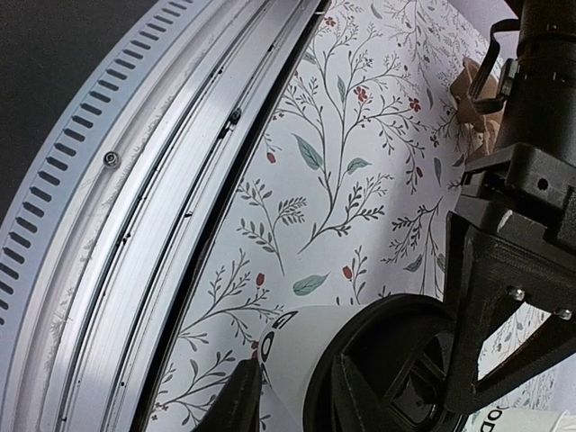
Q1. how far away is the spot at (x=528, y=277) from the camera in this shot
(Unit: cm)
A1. 6.9 cm

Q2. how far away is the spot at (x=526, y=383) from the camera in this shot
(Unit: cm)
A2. 32.8 cm

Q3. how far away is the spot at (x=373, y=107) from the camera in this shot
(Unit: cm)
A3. 26.9 cm

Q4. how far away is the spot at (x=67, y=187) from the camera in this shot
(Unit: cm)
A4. 15.8 cm

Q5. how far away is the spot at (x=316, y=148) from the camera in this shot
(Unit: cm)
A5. 23.4 cm

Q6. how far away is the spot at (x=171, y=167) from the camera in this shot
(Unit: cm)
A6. 18.9 cm

